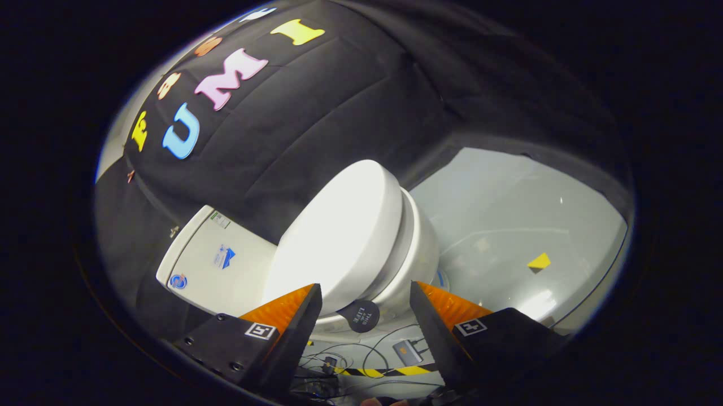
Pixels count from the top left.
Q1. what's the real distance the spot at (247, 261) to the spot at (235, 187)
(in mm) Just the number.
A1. 609

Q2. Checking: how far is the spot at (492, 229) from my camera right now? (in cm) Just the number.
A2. 56.7

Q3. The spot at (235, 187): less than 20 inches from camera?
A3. No.

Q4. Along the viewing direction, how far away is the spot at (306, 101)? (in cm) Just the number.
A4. 66.5

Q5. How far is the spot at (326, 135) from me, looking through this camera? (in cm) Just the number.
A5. 80.0

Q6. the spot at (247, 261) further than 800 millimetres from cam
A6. No.

